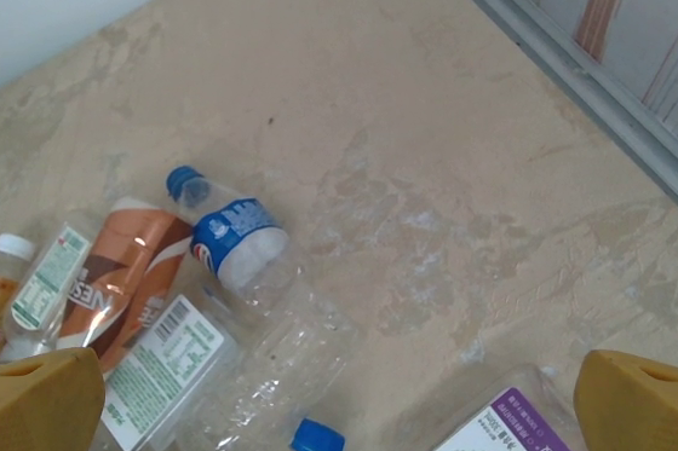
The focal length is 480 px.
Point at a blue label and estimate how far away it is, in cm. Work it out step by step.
Pixel: (220, 230)
Endpoints: (195, 255), (262, 207)
Size in pixels = √((262 − 195)² + (255 − 207)²) = 82 px
Physical size ≈ 6.1 cm
Depth = focal length × physical size / size in pixels = 480 × 6.1 / 82 = 35.7 cm
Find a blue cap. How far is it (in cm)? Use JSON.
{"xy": [320, 444], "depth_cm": 28.0}
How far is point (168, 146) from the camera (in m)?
0.46
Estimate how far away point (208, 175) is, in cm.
42.9
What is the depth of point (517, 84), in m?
0.39
